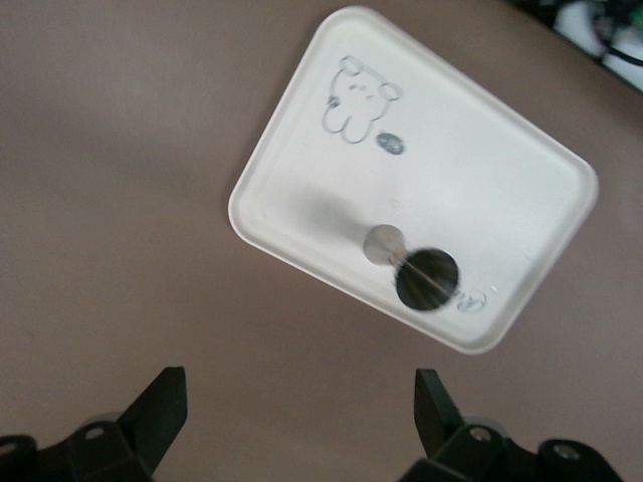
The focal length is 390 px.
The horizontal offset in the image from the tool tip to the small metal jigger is 80 millimeters right.
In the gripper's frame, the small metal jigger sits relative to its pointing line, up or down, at 33 millimeters up.
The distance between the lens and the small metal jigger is 264 millimeters.
